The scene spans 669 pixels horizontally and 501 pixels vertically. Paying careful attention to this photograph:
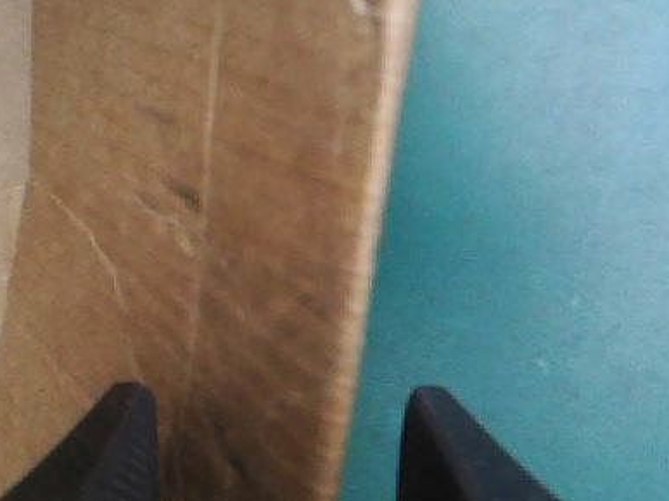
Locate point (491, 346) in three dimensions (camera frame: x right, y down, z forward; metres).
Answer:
(0.036, 0.022, 0.202)

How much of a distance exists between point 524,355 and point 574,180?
0.136ft

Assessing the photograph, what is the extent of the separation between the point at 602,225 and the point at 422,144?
4.3 cm

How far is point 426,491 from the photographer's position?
106 millimetres

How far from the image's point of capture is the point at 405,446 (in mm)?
117

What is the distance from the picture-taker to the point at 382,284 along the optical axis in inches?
7.90

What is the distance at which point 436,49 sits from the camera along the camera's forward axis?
189mm

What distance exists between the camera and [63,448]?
96mm

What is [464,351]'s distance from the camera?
203 mm

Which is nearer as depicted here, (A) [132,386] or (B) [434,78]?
(A) [132,386]

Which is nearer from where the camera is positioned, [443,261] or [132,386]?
[132,386]

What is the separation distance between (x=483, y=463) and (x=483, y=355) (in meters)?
0.106

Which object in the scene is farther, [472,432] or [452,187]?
[452,187]

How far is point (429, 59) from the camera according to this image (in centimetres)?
18.9

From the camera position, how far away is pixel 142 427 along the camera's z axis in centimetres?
10.8

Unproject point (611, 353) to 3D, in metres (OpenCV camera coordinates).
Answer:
(0.062, 0.023, 0.201)

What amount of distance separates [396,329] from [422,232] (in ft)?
0.078

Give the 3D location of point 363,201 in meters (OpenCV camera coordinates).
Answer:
(0.003, -0.005, 0.091)

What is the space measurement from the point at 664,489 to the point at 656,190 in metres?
0.069

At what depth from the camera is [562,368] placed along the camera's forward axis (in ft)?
0.664

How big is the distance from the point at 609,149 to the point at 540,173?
0.015 m
